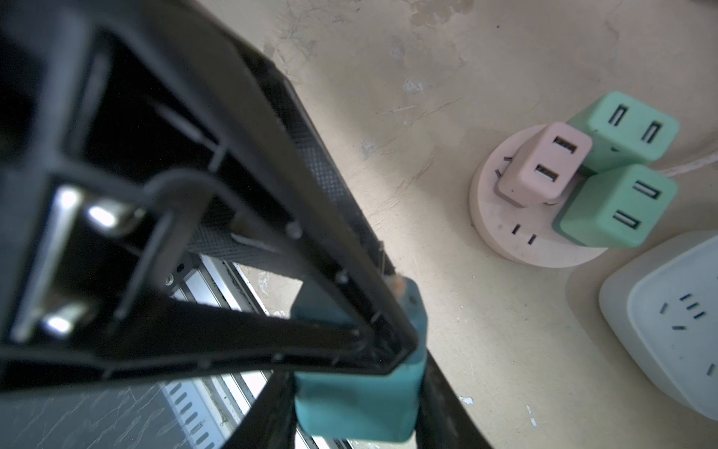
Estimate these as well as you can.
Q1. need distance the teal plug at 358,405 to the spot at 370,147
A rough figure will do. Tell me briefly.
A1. Just about 8 inches.

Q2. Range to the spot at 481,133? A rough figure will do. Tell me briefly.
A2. Looks like 9 inches.

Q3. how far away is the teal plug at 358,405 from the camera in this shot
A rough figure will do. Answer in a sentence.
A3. Its depth is about 3 inches.

